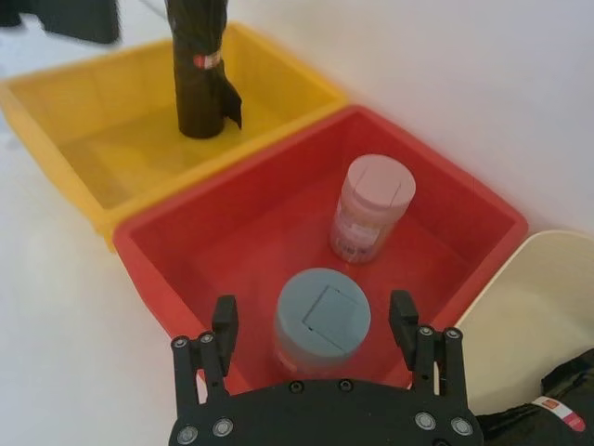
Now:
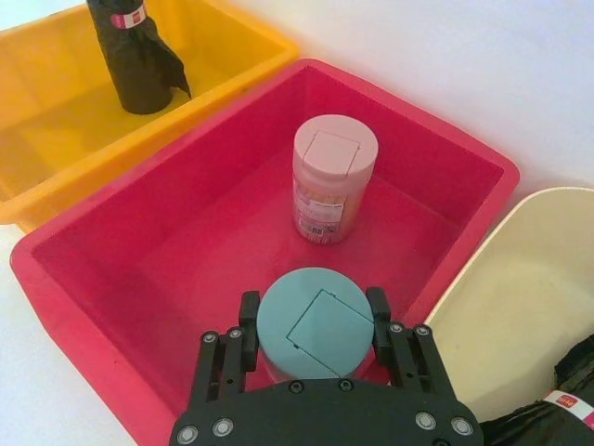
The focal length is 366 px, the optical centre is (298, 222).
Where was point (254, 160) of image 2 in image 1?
[299, 189]
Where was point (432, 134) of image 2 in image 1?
[456, 183]
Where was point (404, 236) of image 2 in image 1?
[425, 267]
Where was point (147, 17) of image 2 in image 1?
[220, 58]
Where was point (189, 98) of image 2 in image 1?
[240, 128]
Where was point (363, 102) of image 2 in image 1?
[399, 150]
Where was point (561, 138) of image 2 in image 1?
[562, 198]
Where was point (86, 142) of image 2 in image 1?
[147, 158]
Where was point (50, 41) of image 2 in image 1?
[129, 68]
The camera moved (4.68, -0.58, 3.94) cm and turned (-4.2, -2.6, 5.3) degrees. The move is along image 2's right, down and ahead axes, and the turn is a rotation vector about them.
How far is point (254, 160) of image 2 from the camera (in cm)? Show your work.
In image 1: (299, 189)
Lens distortion: small
Without the rotation = (299, 189) rotated by (4.2, 2.6, -5.3) degrees = (311, 161)
Disparity in x = 311 - 254 = 57 px
Pixels from centre = 311 - 298 = 13 px
Depth = (focal length · move right - pixels from centre · move ahead) / disparity = (366 · 4.68 - 13 · 3.94) / 57 = (1712.88 - 51.22) / 57 = 1661.66 / 57 = 29.2 cm
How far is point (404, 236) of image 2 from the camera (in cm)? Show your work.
In image 1: (425, 267)
Lens distortion: small
Without the rotation = (425, 267) rotated by (4.2, 2.6, -5.3) degrees = (446, 228)
Disparity in x = 446 - 404 = 42 px
Pixels from centre = 446 - 298 = 148 px
Depth = (focal length · move right - pixels from centre · move ahead) / disparity = (366 · 4.68 - 148 · 3.94) / 42 = (1712.88 - 583.12) / 42 = 1129.76 / 42 = 26.9 cm
